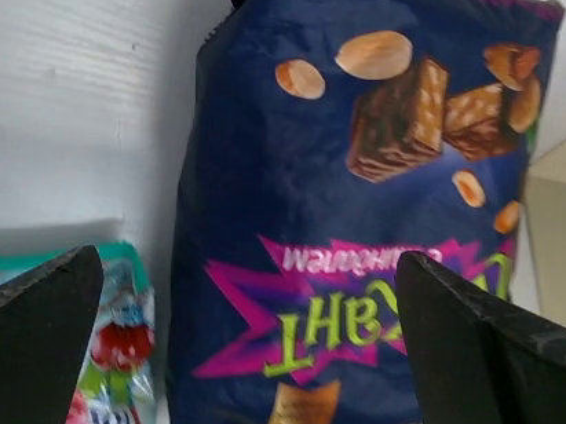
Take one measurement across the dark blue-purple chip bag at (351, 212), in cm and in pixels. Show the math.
True size ≈ 14.1 cm
Endpoints: (176, 204), (520, 221)
Size in the image = √((520 − 176)² + (221 − 204)²) = 344 px
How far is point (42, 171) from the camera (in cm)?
19.7
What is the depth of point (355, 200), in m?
0.191
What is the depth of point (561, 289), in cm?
31.8
